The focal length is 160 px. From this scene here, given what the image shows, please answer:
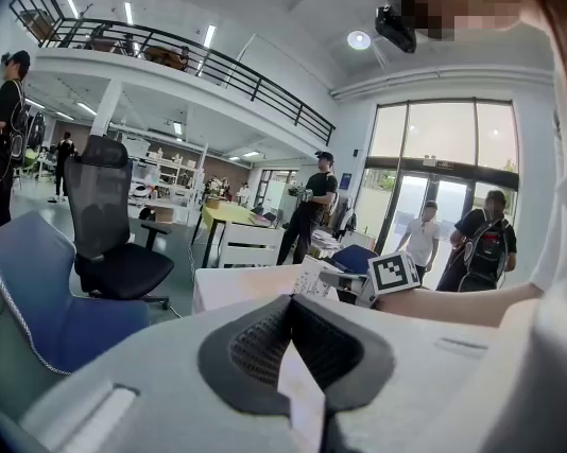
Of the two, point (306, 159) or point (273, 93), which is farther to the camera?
point (306, 159)

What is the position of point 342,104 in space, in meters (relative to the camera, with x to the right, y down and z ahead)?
(1.956, -4.116, 4.360)

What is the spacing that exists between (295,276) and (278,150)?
4995mm

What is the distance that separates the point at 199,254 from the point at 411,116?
5555 millimetres

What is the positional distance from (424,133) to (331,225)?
3248mm

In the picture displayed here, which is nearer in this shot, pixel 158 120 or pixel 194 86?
pixel 194 86

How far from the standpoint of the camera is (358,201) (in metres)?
3.987

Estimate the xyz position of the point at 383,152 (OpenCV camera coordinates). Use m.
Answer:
(2.595, -1.919, 3.475)

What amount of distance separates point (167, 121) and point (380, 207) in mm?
6228

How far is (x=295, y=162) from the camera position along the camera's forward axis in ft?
18.882

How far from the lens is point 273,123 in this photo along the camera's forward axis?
3.244m

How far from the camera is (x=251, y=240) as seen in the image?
917mm

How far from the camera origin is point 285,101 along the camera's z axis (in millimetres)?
3483

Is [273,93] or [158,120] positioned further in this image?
[158,120]

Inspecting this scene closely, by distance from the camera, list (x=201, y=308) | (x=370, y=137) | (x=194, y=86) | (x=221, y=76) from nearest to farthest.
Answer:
(x=201, y=308) < (x=194, y=86) < (x=221, y=76) < (x=370, y=137)

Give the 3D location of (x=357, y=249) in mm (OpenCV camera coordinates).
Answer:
(661, 216, 1356)

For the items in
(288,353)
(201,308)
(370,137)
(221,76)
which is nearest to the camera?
(288,353)

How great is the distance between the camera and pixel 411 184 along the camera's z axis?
9.674ft

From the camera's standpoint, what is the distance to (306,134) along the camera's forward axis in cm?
376.0

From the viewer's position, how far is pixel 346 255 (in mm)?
1374

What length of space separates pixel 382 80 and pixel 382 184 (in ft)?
9.280

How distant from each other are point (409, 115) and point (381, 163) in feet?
5.183

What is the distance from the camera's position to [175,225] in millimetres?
3112
